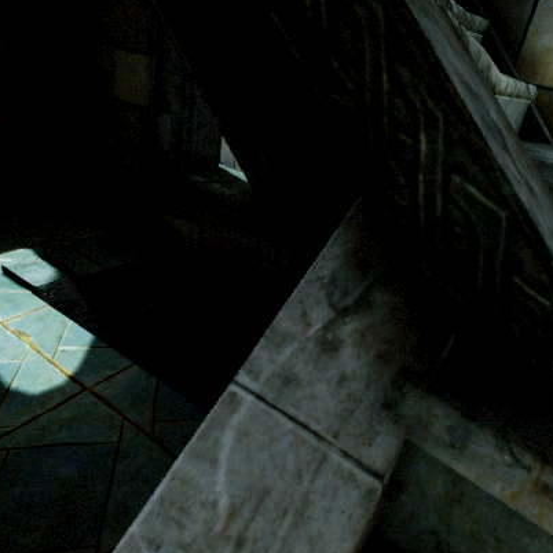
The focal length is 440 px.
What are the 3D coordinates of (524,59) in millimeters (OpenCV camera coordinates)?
(1472, -1282, 2333)

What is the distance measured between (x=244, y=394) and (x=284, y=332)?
0.11 meters

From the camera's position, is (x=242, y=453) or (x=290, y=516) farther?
(x=242, y=453)

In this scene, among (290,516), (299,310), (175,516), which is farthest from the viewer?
(299,310)

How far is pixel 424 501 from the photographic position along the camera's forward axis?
0.65 metres

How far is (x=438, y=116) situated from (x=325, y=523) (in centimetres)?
56

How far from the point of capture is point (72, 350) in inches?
126

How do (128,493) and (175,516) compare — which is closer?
(175,516)

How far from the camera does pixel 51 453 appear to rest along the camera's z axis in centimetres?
251

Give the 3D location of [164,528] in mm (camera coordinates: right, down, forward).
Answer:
(-141, 335, 642)

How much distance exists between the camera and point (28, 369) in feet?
9.86

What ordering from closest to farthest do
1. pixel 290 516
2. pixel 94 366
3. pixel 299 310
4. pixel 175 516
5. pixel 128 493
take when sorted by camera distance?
1. pixel 290 516
2. pixel 175 516
3. pixel 299 310
4. pixel 128 493
5. pixel 94 366

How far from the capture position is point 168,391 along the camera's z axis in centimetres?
296

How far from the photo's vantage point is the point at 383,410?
0.63m

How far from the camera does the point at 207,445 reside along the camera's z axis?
0.68 meters

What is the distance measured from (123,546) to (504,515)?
51cm

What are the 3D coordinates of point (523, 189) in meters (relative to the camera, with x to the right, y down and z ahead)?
(0.35, -0.13, 0.58)

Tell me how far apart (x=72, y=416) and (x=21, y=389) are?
0.38 m

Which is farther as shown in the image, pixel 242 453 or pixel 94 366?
pixel 94 366

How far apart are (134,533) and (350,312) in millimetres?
426

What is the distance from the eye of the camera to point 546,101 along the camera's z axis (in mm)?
2330

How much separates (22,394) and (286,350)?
2.61 m

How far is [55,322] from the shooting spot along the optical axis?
3.43m
